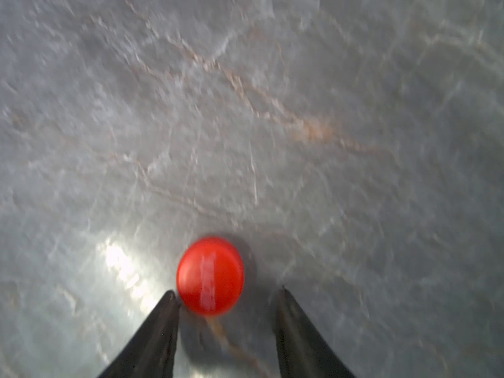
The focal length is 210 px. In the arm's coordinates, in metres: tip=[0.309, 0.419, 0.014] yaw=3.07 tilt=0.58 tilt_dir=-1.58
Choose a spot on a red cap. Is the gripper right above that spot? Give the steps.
Red cap: pixel (211, 266)
Where the gripper would land: (226, 304)
Gap right in the picture ≈ -0.006 m
Gap up in the picture ≈ 0.018 m
Picture right, in the arm's axes = (cos(yaw), sin(yaw)) = (cos(3.07), sin(3.07)) = (-0.997, 0.072)
Picture up, in the arm's axes = (-sin(yaw), cos(yaw)) = (-0.072, -0.997)
Move = gap right × picture right + gap up × picture up = -0.006 × (-0.997, 0.072) + 0.018 × (-0.072, -0.997) = (0.005, -0.018) m
Goal = tip + move = (0.309, 0.419) + (0.005, -0.018) = (0.314, 0.401) m
Length of the move = √(0.005² + (-0.018)²) = 0.019 m
Lined up (within 0.02 m)? 0.019 < 0.02, so yes
